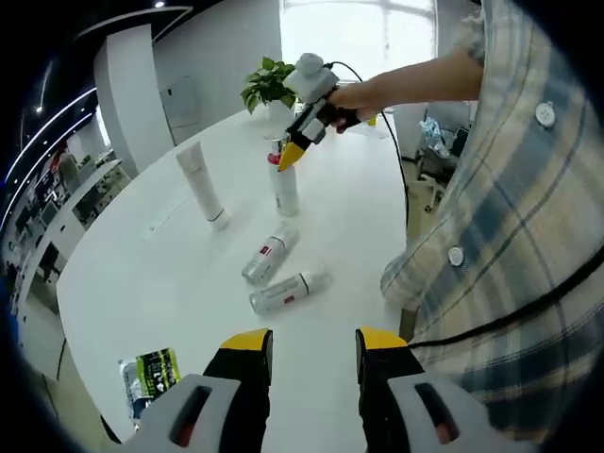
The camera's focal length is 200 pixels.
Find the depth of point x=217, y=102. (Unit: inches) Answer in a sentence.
Point x=217, y=102 has a depth from the camera of 82.7 in.
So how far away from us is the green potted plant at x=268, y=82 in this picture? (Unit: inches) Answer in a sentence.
The camera is separated from the green potted plant at x=268, y=82 by 28.2 in.
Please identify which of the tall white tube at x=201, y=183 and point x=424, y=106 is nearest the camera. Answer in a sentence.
Of the tall white tube at x=201, y=183 and point x=424, y=106, the one in front from the camera's view is the tall white tube at x=201, y=183.
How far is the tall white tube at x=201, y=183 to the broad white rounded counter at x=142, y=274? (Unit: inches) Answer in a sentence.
The real-world distance between the tall white tube at x=201, y=183 and the broad white rounded counter at x=142, y=274 is approximately 9.7 in.
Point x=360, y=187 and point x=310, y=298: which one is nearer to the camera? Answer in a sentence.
Comparing point x=360, y=187 and point x=310, y=298, the smaller distance from the camera belongs to point x=310, y=298.
